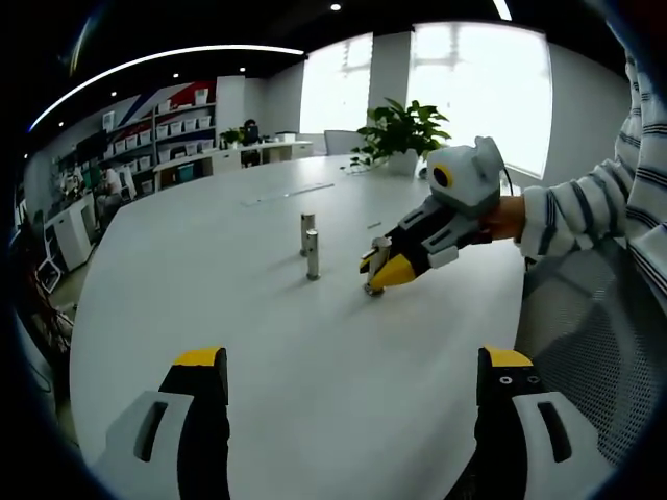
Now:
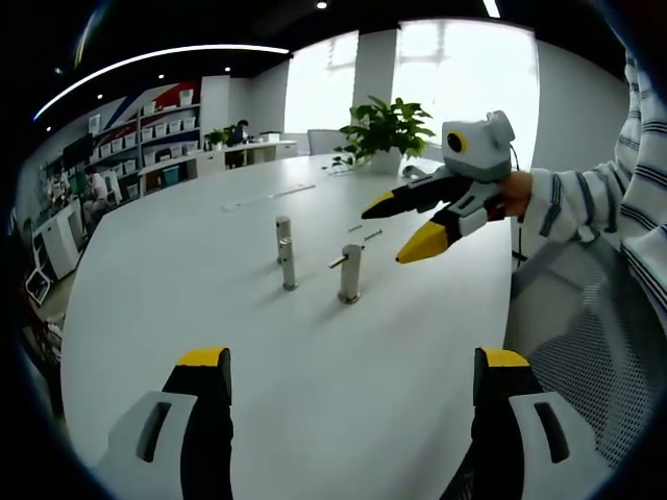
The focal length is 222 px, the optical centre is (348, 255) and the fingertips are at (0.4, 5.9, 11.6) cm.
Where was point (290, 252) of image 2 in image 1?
[316, 243]
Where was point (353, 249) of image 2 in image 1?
[383, 242]
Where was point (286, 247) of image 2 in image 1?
[312, 238]
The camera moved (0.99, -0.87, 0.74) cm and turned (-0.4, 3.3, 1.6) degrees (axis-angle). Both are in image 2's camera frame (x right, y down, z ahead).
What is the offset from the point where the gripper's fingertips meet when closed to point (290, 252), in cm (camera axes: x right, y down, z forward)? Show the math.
Same point in image 1: (316, 243)
Lens distortion: too large to triangulate
Estimated depth ≈ 23.3 cm
Right of the camera = (x - centre x) × depth / focal length = (290 - 348) × 23.3 / 222 = -6.1 cm
Down from the camera = (y - centre y) × depth / focal length = (252 - 255) × 23.3 / 222 = -0.3 cm
Offset = (right, down, depth) - fingertips = (-6.1, -0.3, 23.3) - (0.4, 5.9, 11.6) = (-6.5, -6.2, 11.7) cm
Between the fingers? no
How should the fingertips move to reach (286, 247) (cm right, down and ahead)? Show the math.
Same point in image 1: (312, 238)
Lens distortion: too large to triangulate
Estimated depth ≈ 22.6 cm
Right of the camera ≈ -6.6 cm
Down from the camera ≈ -0.8 cm
Offset = (right, down, depth) - fingertips = (-6.6, -0.8, 22.6) - (0.4, 5.9, 11.6) = (-7.0, -6.7, 11.0) cm
Between the fingers? no
